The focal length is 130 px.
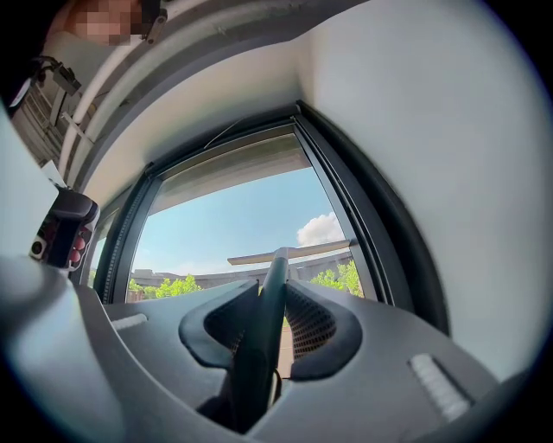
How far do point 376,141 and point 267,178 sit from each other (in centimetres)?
38.7

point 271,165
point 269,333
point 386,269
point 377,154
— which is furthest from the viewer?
point 271,165

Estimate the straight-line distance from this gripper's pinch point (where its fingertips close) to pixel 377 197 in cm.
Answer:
20.5

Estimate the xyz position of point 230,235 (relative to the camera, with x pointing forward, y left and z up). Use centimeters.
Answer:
(42.3, 15.2, -6.0)

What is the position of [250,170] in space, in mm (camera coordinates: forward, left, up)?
(545, 110, 208)

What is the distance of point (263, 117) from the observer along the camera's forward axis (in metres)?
0.440

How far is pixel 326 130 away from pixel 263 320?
394 millimetres

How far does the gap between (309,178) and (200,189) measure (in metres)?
0.485

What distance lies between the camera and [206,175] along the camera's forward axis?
0.594 metres

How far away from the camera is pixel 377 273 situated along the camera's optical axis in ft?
0.506

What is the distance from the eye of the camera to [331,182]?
26.5 centimetres

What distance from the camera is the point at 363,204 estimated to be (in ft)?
0.617

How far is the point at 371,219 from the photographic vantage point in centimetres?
17.3

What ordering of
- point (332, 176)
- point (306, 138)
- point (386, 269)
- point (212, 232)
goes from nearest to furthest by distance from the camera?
point (386, 269) → point (332, 176) → point (306, 138) → point (212, 232)

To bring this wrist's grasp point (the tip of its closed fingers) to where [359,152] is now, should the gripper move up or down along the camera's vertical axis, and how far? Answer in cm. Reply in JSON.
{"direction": "up", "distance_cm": 18.0}

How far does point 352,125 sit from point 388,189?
0.153m

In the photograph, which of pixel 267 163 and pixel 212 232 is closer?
pixel 212 232

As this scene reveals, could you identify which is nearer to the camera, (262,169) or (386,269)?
(386,269)

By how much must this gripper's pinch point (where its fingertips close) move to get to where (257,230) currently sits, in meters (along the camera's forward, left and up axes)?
(0.299, 0.051, 0.013)

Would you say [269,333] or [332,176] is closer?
[269,333]

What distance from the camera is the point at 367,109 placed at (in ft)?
0.503

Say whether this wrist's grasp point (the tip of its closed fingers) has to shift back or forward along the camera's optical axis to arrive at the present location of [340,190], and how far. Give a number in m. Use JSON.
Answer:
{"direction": "forward", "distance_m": 0.134}

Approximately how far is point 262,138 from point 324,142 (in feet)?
1.058

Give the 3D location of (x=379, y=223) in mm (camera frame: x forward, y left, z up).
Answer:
(164, -155, -9)

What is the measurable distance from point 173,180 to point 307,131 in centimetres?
73.2

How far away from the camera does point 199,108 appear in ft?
1.375

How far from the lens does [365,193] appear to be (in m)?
0.193
